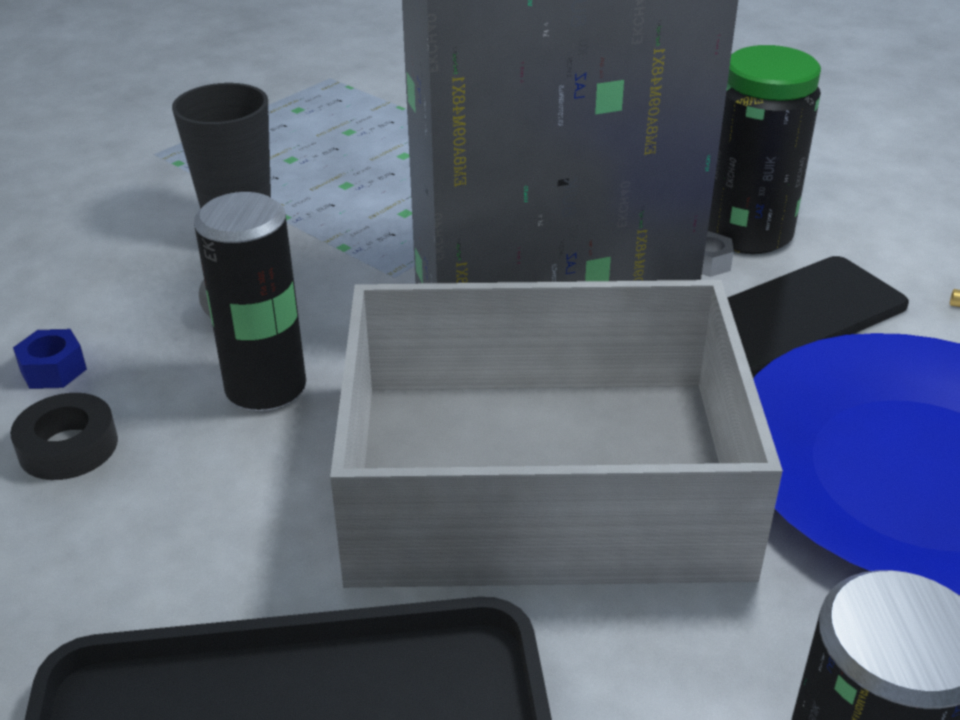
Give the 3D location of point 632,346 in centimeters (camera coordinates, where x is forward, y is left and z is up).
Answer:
(73.1, -9.6, 0.9)

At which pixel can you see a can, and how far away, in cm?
(252, 299), 68.1 cm

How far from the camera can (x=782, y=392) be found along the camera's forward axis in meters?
0.726

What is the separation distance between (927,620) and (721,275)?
0.442 metres

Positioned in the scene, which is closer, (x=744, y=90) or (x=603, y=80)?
(x=603, y=80)

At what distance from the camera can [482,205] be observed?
717 mm

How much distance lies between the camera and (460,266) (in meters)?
0.739

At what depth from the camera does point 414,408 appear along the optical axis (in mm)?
735

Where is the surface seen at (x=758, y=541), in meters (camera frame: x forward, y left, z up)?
(0.605, -0.146, -0.095)

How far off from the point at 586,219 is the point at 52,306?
0.389m

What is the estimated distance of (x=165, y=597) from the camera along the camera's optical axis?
2.026 ft

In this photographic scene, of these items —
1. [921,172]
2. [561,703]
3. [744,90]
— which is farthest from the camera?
[921,172]

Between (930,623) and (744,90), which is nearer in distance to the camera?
(930,623)

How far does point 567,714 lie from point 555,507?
101mm

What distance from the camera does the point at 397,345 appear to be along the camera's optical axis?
2.388ft

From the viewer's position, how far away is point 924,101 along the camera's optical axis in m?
1.090

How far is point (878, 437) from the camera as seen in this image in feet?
2.328

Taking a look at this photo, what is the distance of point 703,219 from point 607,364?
126 mm
